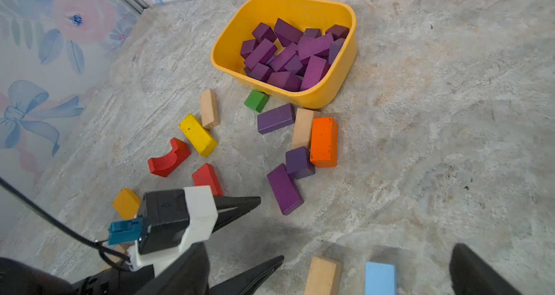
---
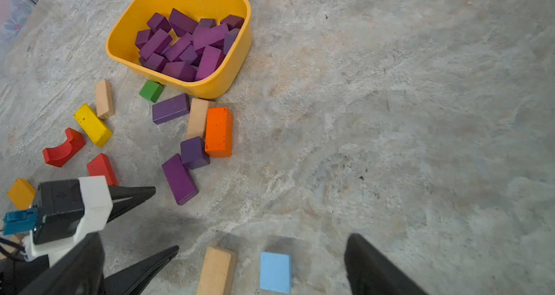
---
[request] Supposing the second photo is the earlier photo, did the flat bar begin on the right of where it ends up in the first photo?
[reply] no
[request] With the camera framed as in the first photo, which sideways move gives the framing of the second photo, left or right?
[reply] right
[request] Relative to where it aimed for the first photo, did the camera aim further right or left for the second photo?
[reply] right
